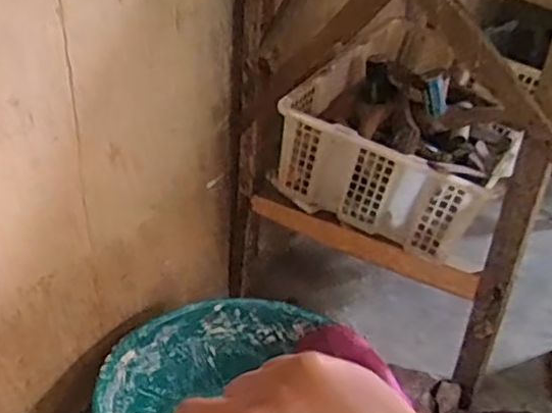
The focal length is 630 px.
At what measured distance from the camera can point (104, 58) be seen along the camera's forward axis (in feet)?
2.874

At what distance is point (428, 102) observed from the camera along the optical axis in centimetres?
127.7

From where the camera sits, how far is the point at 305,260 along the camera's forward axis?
142.7 cm

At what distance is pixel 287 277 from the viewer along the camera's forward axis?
141.2 centimetres

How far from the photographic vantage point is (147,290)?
112.0cm

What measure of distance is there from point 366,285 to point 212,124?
53.5 centimetres

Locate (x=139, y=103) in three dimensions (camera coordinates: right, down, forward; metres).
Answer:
(-0.209, -0.150, 0.963)

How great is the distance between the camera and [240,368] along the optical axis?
1146 millimetres

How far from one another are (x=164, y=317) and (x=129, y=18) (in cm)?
47.0

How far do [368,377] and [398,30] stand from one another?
47.54 inches

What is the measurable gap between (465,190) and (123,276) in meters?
0.547

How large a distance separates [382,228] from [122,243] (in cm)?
43.3

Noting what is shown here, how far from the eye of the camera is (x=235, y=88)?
1.160 metres

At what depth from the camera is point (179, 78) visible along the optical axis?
103.5 cm

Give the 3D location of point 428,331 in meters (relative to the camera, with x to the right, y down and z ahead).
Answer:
(0.323, 0.278, 1.391)

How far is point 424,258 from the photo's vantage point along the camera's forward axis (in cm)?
107.7

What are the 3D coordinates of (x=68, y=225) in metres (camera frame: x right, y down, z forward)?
(-0.299, 0.030, 0.886)

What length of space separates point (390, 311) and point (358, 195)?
0.437 metres
